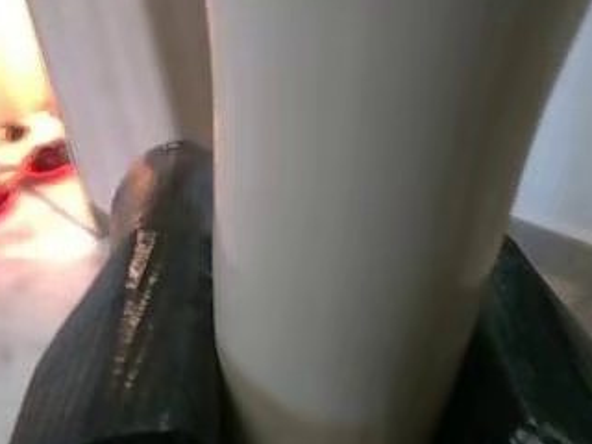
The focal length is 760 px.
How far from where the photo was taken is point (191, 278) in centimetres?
6.5

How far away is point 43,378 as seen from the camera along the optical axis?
0.203ft

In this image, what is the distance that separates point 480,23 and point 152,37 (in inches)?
37.56

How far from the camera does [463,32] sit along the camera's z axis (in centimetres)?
5.7

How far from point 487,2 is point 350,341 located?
0.091ft

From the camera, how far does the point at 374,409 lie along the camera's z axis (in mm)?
62

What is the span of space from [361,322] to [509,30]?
2.5cm

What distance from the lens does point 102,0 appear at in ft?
3.26

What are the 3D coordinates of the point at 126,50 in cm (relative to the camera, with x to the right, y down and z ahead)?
(-23.6, -23.8, 101.1)

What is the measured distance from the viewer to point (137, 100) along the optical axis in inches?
41.72

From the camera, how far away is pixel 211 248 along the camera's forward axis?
0.07 m

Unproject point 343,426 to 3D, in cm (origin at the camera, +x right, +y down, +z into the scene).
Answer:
(0.4, 1.7, 6.3)

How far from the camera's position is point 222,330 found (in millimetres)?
63

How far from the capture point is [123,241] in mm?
71

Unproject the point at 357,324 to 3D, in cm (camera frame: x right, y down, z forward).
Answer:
(0.5, 0.8, 5.7)
